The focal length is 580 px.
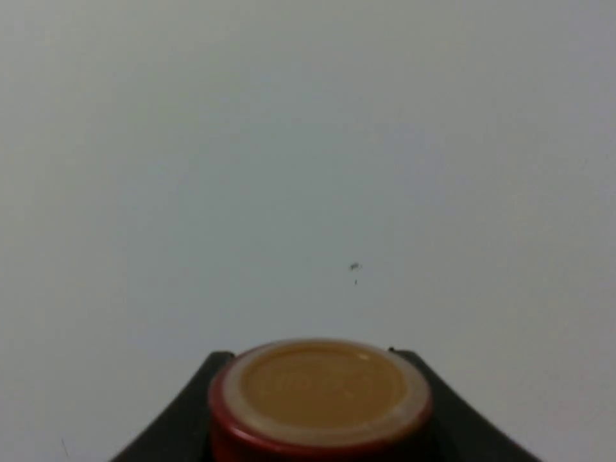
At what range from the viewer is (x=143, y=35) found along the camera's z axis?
12.65 inches

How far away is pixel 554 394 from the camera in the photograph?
10.43 inches

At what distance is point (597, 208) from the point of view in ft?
0.823

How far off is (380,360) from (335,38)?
20.7cm

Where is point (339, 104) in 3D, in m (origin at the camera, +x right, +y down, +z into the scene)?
(0.015, -0.061, 0.285)

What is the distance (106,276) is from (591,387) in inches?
10.69

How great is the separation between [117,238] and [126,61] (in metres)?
0.103

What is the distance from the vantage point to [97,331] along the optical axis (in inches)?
14.50

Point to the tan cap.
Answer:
(323, 385)

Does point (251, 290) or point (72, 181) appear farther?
point (72, 181)

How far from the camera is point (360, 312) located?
11.61 inches

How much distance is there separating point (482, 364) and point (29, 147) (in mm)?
298

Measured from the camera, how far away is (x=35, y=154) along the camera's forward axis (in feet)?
1.204

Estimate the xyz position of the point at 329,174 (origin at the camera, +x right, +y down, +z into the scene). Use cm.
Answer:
(1.1, -2.8, 29.2)

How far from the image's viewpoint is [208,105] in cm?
31.2

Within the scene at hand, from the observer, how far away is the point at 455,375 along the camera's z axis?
280mm

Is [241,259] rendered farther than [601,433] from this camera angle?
Yes

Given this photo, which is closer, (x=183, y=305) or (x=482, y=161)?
(x=482, y=161)
